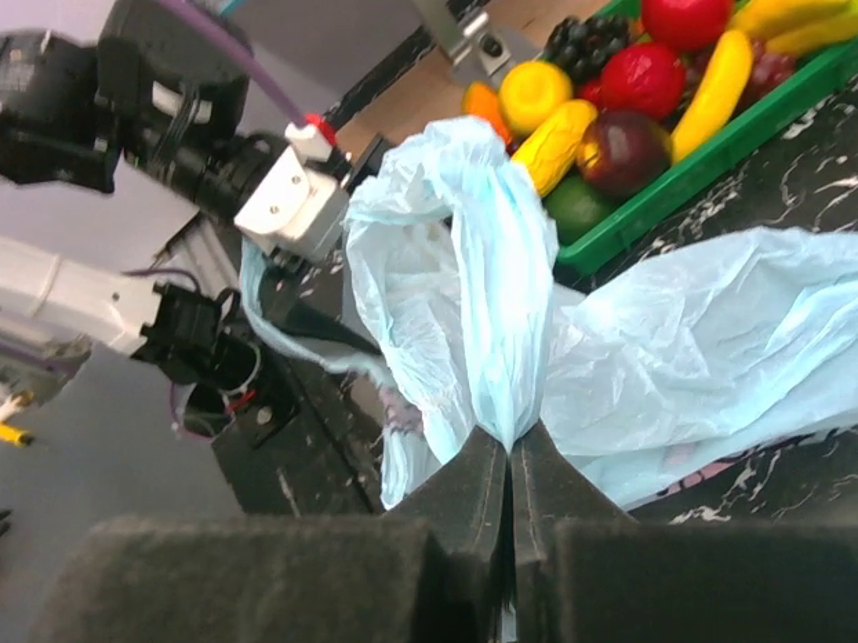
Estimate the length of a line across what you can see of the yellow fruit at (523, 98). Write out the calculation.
Physical span ≈ 6.9 cm
Endpoints: (503, 117), (558, 68)
Span in the image = √((558 - 503)² + (117 - 68)²) = 74 px
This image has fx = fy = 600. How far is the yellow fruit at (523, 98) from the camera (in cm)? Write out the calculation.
Depth = focal length · physical span / span in the image = 600 · 6.9 / 74 = 55.9 cm
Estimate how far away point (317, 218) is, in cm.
31.5
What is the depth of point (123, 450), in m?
0.738
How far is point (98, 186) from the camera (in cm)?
35.9
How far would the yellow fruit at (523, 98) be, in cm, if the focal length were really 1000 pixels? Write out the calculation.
Depth = focal length · physical span / span in the image = 1000 · 6.9 / 74 = 93.2 cm
